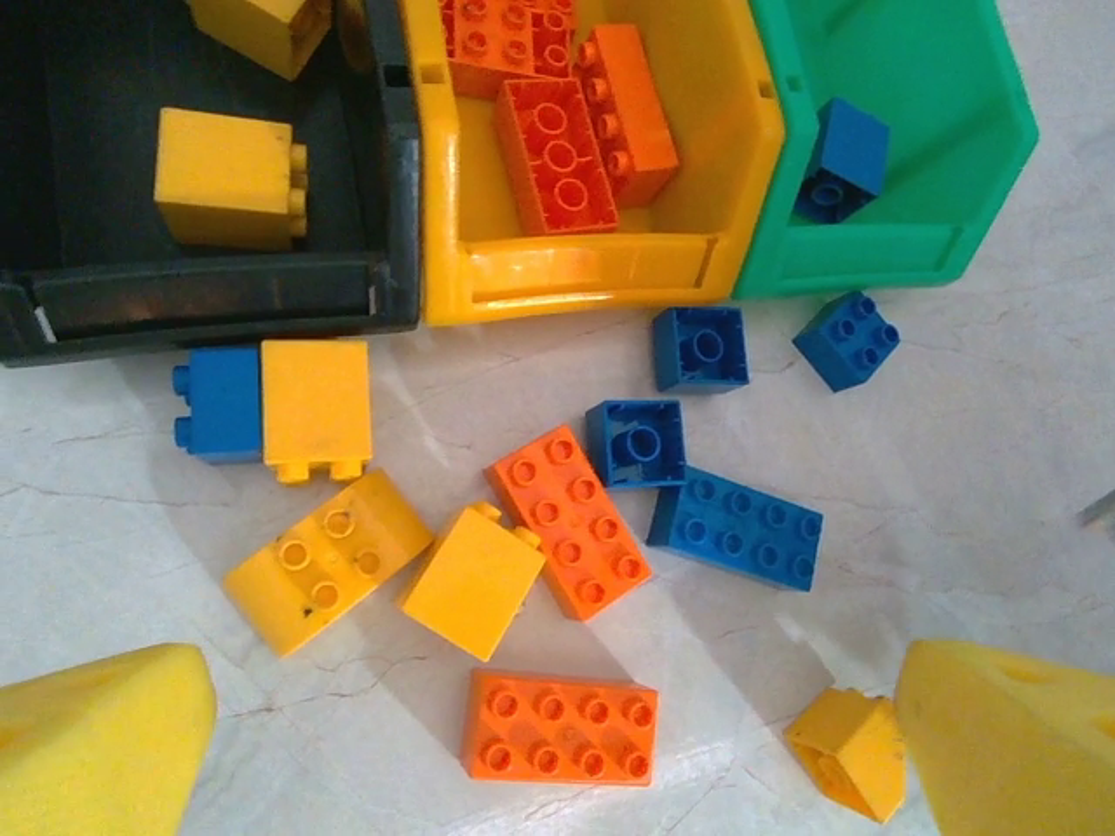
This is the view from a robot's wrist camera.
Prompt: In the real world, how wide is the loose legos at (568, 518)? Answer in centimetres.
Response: About 3.0 centimetres

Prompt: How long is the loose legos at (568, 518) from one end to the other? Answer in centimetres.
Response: About 6.3 centimetres

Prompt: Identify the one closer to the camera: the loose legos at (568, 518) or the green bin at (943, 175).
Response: The loose legos

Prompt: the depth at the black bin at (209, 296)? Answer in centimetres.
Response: About 20.0 centimetres

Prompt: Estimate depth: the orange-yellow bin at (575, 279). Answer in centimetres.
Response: About 23.9 centimetres

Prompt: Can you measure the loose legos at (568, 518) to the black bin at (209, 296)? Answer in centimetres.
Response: About 13.4 centimetres

